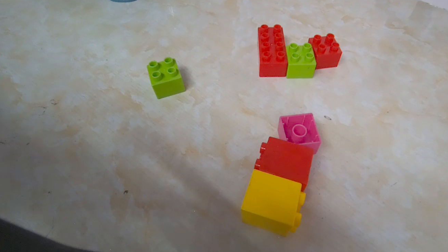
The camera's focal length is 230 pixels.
What distance is there between the small red brick at column 325, row 51 and the yellow brick at column 270, row 201? (Unit: millimetres) Answer in JSON.
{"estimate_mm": 190}
need width of the lone green brick at column 165, row 77
(Unit: millimetres) Answer in JSON.
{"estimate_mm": 31}
Find which of the lone green brick at column 165, row 77 and the yellow brick at column 270, row 201 lies farther from the camera. Answer in JSON.
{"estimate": "lone green brick"}
